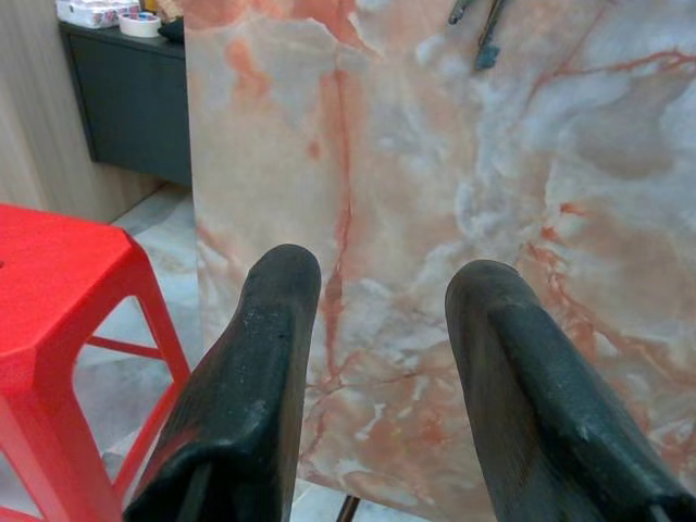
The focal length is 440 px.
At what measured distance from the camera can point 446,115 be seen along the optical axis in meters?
0.292

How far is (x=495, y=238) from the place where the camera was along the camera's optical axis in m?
0.332

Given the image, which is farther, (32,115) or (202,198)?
(32,115)

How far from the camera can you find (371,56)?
11.13 inches

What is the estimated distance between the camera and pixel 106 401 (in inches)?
34.88

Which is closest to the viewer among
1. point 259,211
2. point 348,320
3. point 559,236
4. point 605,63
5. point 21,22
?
point 605,63

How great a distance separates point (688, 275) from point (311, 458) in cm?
45.9

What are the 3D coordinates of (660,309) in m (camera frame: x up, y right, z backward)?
(-0.039, 0.241, -0.331)

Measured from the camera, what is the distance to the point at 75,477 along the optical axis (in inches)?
21.72

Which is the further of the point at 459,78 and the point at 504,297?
the point at 459,78

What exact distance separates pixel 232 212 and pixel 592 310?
0.309m

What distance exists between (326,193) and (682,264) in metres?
0.265

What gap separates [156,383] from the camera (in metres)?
0.925

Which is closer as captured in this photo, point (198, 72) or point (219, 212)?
point (198, 72)

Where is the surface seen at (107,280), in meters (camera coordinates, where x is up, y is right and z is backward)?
(-0.027, -0.306, -0.556)

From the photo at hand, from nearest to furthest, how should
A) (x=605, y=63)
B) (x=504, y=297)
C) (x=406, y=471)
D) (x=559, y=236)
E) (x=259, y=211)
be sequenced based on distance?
(x=504, y=297)
(x=605, y=63)
(x=559, y=236)
(x=259, y=211)
(x=406, y=471)

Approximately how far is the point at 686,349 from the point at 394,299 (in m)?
0.238

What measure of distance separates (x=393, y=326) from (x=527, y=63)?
0.242m

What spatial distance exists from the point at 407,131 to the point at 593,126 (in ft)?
0.387

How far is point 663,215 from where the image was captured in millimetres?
292

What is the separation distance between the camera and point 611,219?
30.1cm

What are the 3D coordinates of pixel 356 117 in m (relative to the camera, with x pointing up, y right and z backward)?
(0.100, 0.006, -0.308)

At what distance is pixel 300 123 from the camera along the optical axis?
1.051ft
